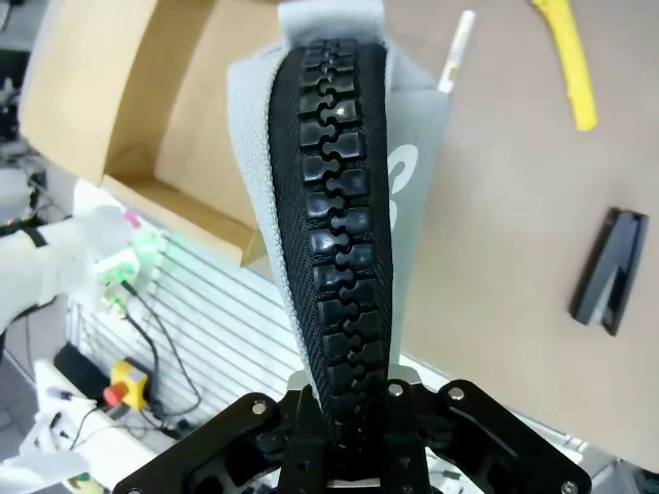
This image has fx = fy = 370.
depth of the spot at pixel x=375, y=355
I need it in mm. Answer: Maybe 84 mm.
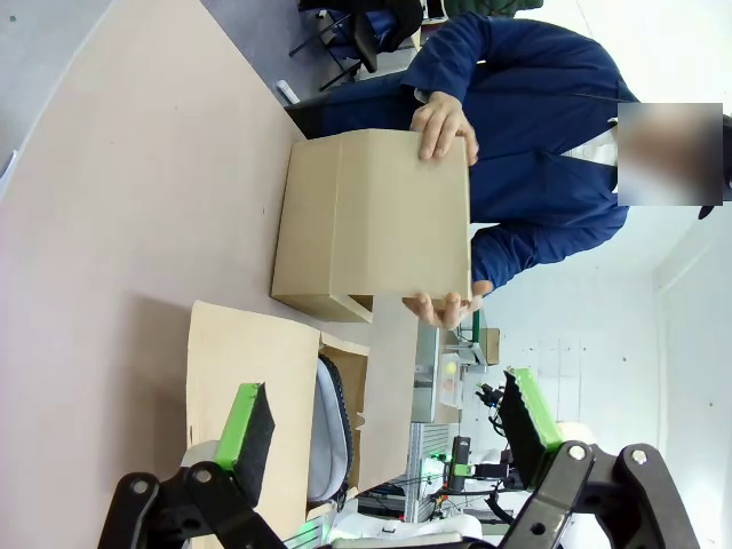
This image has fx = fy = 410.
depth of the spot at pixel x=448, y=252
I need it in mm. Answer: Maybe 526 mm.
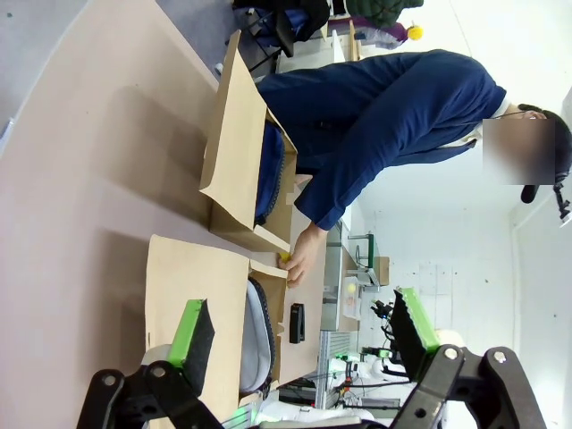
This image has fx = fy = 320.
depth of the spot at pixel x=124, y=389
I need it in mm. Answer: Maybe 83 mm.
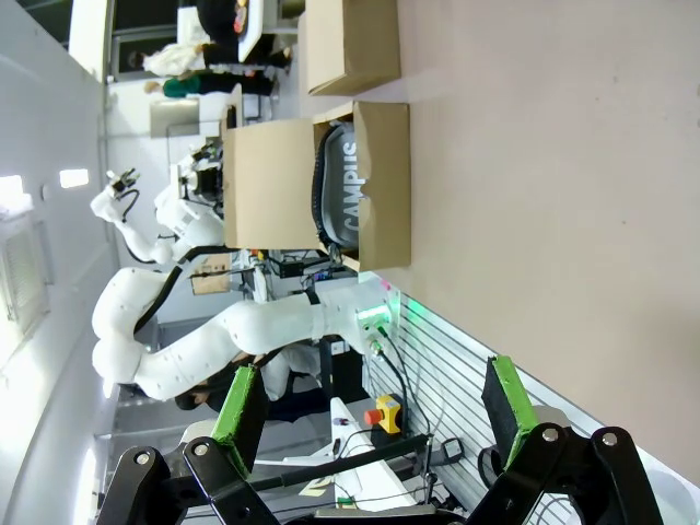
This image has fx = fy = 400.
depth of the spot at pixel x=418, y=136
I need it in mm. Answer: Maybe 531 mm.
